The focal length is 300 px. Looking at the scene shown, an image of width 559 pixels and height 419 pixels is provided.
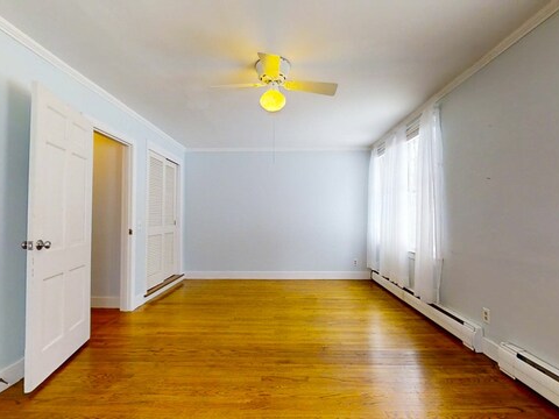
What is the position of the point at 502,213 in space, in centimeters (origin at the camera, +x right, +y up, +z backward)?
(161, -3, -222)

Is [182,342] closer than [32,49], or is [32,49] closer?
[32,49]

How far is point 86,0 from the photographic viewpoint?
5.52 feet

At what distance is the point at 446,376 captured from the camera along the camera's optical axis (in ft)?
6.93

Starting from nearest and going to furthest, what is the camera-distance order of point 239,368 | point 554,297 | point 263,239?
point 554,297
point 239,368
point 263,239

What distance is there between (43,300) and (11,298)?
0.19 metres

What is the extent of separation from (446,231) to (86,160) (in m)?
3.30

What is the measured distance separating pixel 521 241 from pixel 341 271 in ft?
11.3

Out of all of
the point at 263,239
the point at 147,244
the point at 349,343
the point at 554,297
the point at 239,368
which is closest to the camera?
the point at 554,297

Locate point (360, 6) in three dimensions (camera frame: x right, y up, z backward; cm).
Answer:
(46, 116, -175)

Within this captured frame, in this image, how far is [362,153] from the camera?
17.6 feet

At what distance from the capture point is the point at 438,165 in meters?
3.02

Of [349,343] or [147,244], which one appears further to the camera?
[147,244]

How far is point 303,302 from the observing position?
3924 millimetres

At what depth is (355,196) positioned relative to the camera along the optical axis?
537cm

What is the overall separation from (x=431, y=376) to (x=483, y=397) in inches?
12.3

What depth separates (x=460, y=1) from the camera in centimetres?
174

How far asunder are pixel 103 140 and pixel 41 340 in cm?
260

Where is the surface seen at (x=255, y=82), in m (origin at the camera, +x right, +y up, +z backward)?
(-0.21, 1.13, -2.69)

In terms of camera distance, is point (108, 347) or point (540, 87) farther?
point (108, 347)

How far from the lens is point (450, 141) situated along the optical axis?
2.89 m

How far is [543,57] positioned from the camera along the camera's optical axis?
1.88 metres

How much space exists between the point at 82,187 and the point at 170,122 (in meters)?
1.68
